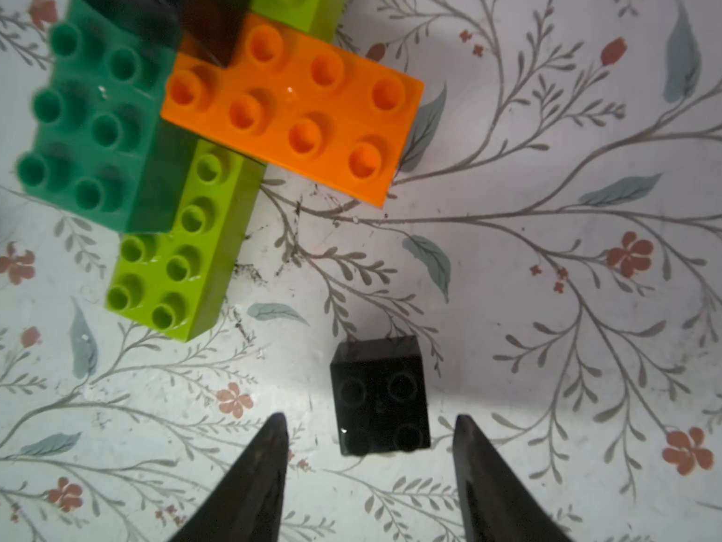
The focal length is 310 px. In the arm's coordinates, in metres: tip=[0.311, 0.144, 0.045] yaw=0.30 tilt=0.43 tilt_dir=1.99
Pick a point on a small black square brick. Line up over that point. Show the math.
Small black square brick: at (375, 368)
Spot straight below the gripper: (374, 416)
Error right in the image: about 0.001 m
Error up in the image: about 0.016 m
Image right, in the arm's axes = (cos(yaw), sin(yaw)) = (cos(0.30), sin(0.30)) = (0.955, 0.296)
Image up, in the arm's axes = (-sin(yaw), cos(yaw)) = (-0.296, 0.955)
Move = error right * image right + error up * image up = 0.001 * (0.955, 0.296) + 0.016 * (-0.296, 0.955) = (-0.004, 0.016) m
Target = tip + move = (0.311, 0.144) + (-0.004, 0.016) = (0.307, 0.160) m
Distance to move = sqrt((-0.004)^2 + 0.016^2) = 0.016 m
Lined up before moving (within 0.02 m)? 0.016 < 0.02, so yes
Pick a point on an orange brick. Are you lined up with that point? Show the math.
Orange brick: at (307, 107)
Spot straight below the gripper: (374, 416)
Error right in the image: about -0.016 m
Error up in the image: about 0.087 m
Image right, in the arm's axes = (cos(yaw), sin(yaw)) = (cos(0.30), sin(0.30)) = (0.955, 0.296)
Image up, in the arm's axes = (-sin(yaw), cos(yaw)) = (-0.296, 0.955)
Move = error right * image right + error up * image up = -0.016 * (0.955, 0.296) + 0.087 * (-0.296, 0.955) = (-0.041, 0.078) m
Target = tip + move = (0.311, 0.144) + (-0.041, 0.078) = (0.270, 0.222) m
Distance to move = sqrt((-0.041)^2 + 0.078^2) = 0.088 m
Lined up (within 0.02 m)? 0.088 >= 0.02, so no
